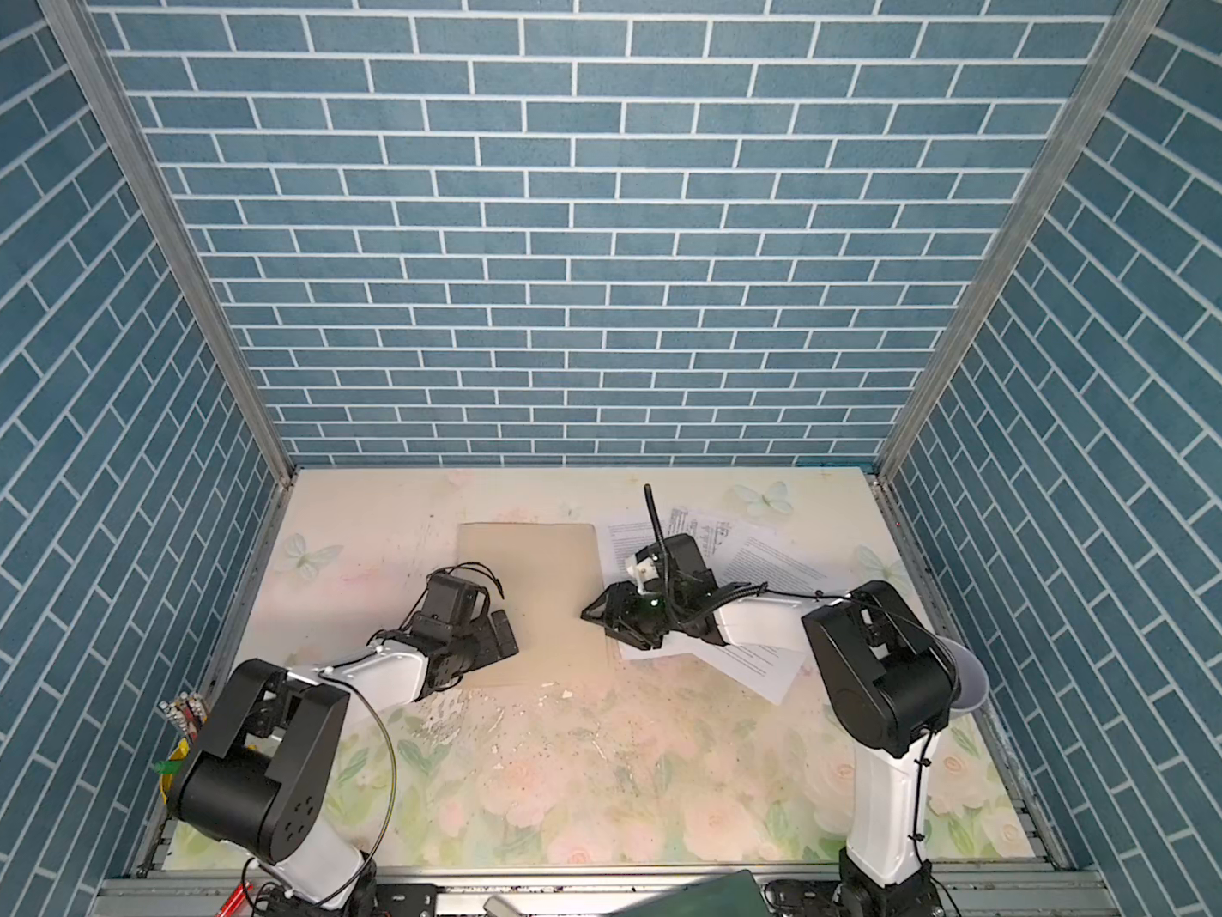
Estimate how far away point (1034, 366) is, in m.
0.895
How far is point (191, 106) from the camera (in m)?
0.799
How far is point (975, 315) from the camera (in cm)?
101.2
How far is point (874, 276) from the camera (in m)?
0.982
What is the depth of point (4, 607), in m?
0.639
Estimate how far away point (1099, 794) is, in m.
0.784
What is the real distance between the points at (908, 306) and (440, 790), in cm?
102.3
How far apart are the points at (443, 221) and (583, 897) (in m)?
0.929
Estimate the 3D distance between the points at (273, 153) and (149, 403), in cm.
37.6
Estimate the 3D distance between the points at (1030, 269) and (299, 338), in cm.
112.3
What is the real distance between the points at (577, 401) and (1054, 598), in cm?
77.8
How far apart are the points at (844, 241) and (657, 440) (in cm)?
45.8
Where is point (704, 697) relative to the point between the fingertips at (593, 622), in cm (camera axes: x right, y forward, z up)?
16.3, -4.7, -10.5
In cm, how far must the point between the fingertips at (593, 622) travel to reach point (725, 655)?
21.1
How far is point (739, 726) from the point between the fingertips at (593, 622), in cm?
26.1
